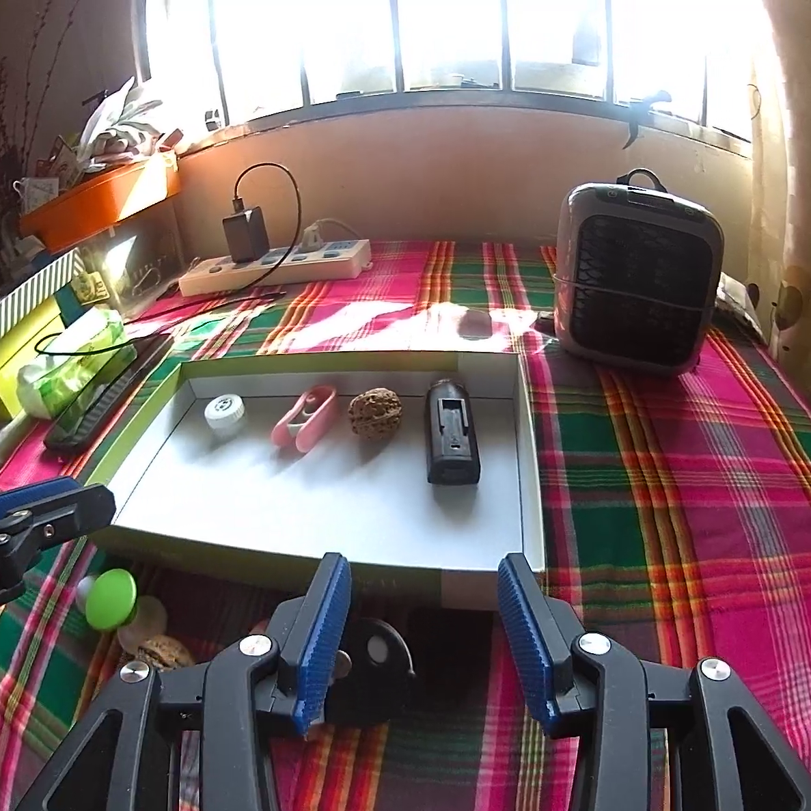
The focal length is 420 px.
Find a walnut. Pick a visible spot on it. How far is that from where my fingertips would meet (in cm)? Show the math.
Where the fingertips would meet: pixel (423, 574), depth: about 12.9 cm
Walnut: pixel (375, 415), depth: about 23.0 cm
Forward = object depth - fingertip depth = 23.0 - 12.9 = 10.1 cm
Right of the fingertips: about -2.5 cm
Down from the fingertips: about -6.0 cm
Straight-line distance = sqrt(forward^2 + right^2 + down^2) = sqrt(10.1^2 + (-2.5)^2 + (-6.0)^2) = 12.0 cm
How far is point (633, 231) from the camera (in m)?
0.21
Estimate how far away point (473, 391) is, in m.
0.26
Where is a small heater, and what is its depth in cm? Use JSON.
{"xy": [637, 254], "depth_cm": 22.2}
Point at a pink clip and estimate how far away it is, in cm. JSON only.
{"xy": [311, 417], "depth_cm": 23.9}
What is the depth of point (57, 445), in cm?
26.3
